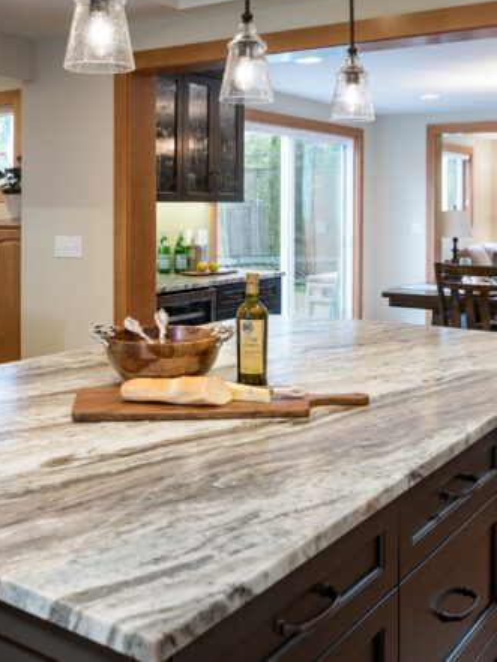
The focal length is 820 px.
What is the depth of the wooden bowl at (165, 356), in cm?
185.7
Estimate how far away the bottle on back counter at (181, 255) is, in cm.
585.9
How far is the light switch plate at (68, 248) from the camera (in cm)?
455.9
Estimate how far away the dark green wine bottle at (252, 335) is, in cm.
192.6
